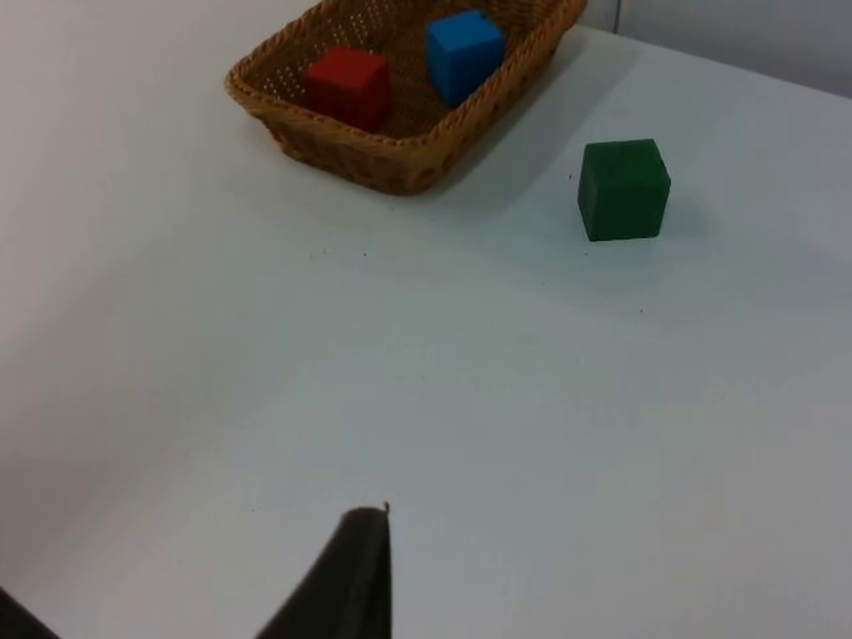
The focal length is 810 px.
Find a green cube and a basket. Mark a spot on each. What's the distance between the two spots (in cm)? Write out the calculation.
Green cube: at (622, 189), depth ≈ 54.3 cm
Basket: at (386, 159), depth ≈ 57.8 cm
Gap in the image plane ≈ 16.1 cm
Depth gap = 57.8 - 54.3 = 3.5 cm
Distance = sqrt(gap in the image plane^2 + depth gap^2) = sqrt(16.1^2 + 3.5^2) = 16.5 cm
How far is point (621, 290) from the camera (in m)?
0.546
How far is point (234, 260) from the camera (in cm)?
58.1
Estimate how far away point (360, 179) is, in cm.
62.3
